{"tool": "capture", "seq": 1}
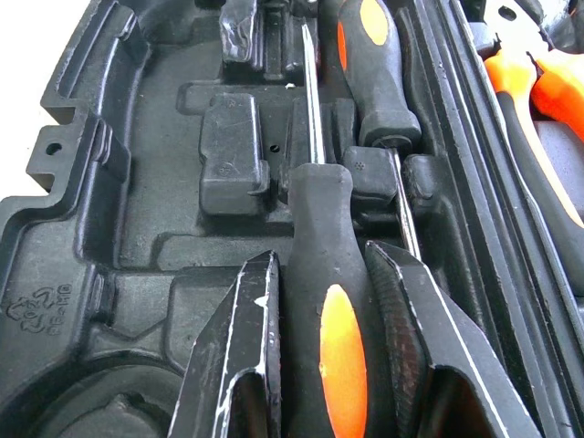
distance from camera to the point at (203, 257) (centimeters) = 12
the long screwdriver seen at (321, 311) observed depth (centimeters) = 7
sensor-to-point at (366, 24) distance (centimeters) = 15
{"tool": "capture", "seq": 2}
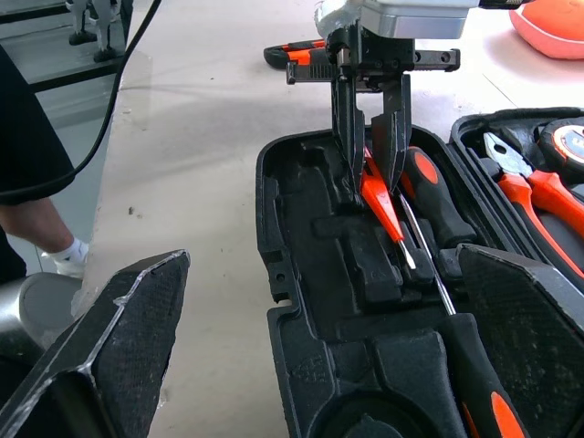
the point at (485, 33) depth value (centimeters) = 41
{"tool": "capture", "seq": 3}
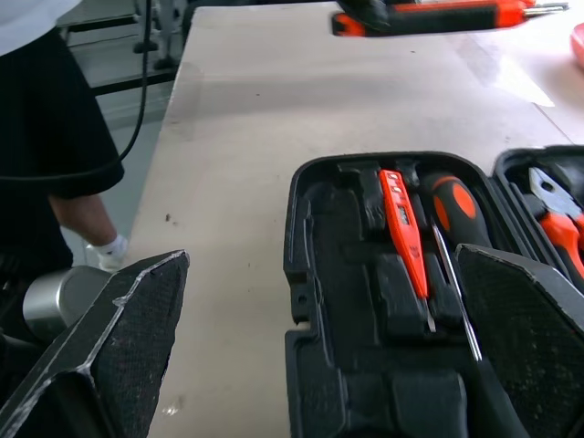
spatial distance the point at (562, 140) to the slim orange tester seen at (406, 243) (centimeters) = 21
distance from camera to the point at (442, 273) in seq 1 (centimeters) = 11
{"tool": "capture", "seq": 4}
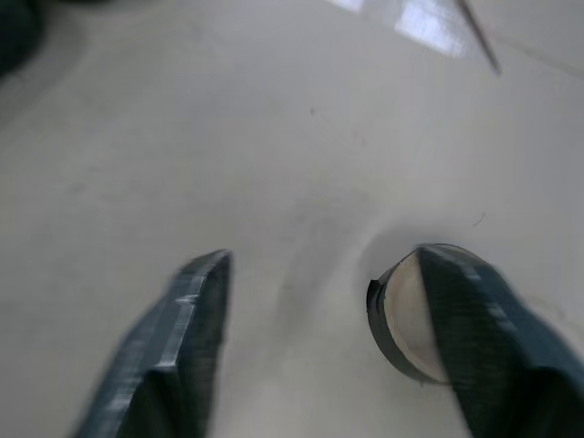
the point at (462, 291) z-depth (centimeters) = 8
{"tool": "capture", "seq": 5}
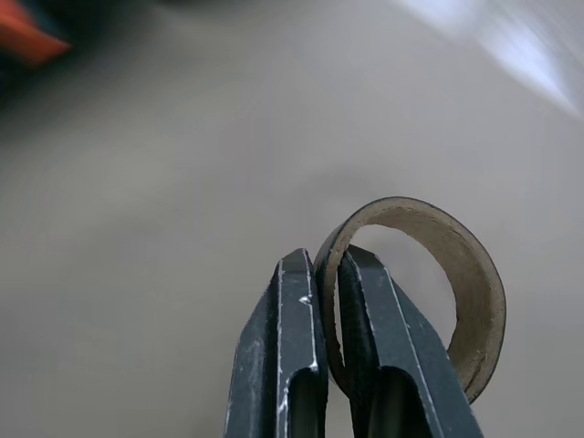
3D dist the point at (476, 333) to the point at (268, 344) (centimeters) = 6
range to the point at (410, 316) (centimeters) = 7
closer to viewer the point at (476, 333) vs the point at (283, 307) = point at (283, 307)
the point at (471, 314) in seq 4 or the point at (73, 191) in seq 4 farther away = point at (73, 191) in seq 4
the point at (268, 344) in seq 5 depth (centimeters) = 6
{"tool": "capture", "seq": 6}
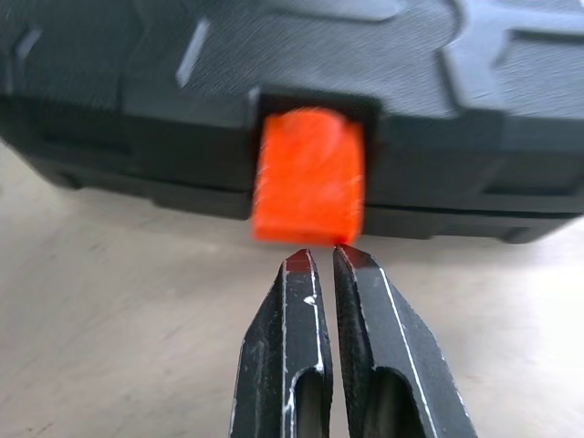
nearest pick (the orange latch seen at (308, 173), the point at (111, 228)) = orange latch seen at (308, 173)
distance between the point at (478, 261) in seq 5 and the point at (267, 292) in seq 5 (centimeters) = 6
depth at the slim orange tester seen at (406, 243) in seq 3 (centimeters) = 22
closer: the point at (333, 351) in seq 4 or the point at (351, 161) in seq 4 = point at (333, 351) in seq 4
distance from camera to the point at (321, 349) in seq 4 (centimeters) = 13
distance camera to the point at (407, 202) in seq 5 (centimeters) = 9
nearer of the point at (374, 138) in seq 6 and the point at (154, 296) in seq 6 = point at (374, 138) in seq 6
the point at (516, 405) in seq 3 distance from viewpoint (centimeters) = 7
